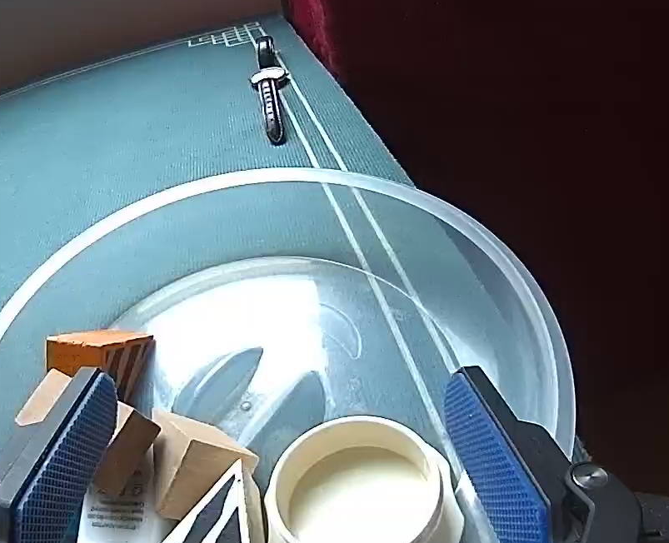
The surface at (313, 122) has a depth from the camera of 14 inches.
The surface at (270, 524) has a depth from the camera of 5 inches.
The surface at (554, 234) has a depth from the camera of 23 inches.
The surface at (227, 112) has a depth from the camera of 15 inches.
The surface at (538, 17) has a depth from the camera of 16 inches.
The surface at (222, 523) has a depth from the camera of 5 inches.
